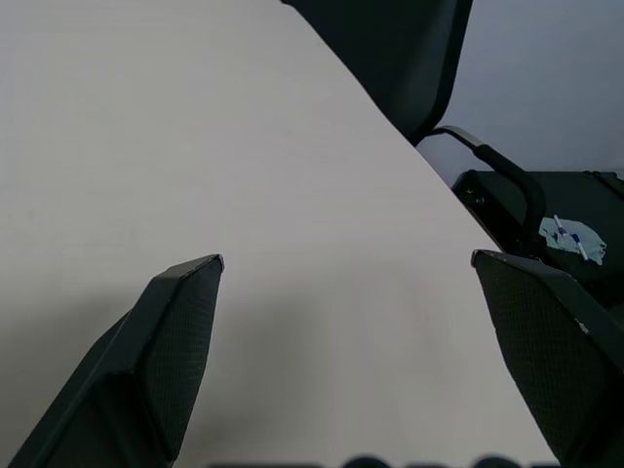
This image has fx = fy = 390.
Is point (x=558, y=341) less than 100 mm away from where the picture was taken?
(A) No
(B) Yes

(B) Yes

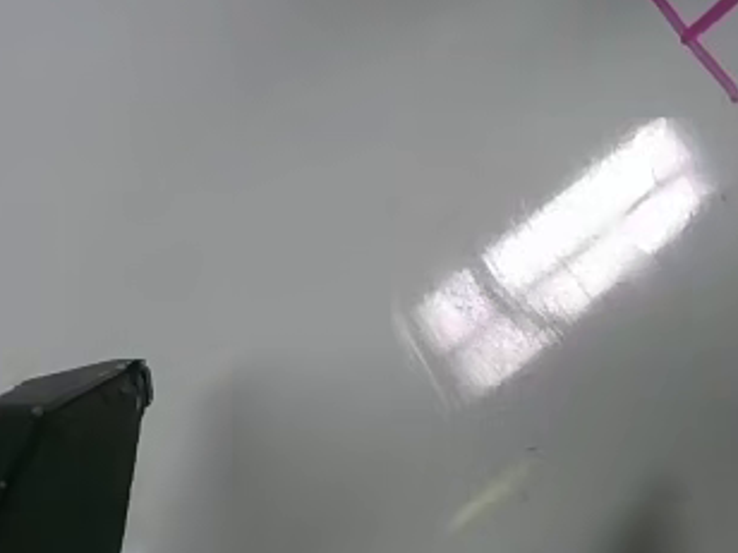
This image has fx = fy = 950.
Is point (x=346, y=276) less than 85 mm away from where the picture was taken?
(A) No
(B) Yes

(A) No

